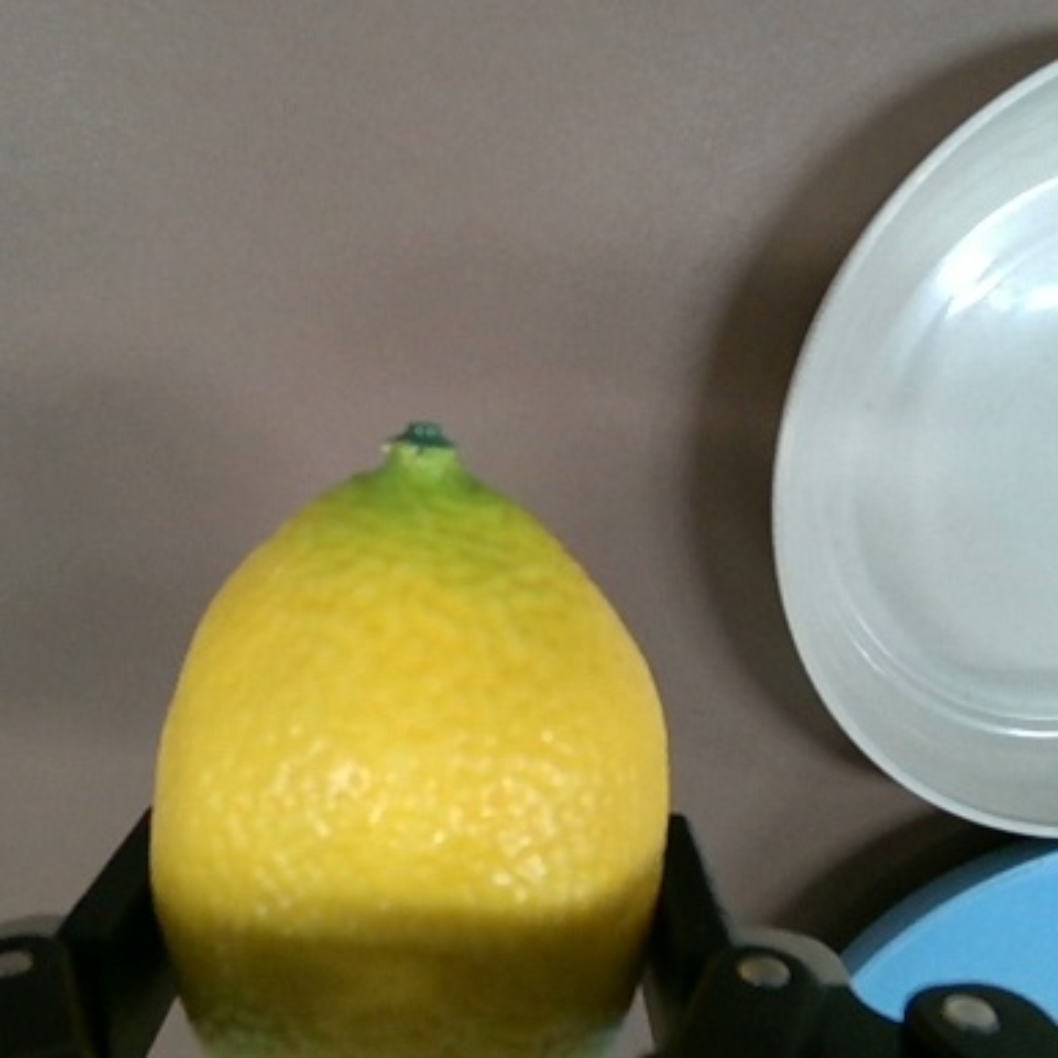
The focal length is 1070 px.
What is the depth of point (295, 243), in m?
0.23
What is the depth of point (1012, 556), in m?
0.28
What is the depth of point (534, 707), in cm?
11.3
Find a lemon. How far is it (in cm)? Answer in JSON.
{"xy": [410, 803], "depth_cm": 10.7}
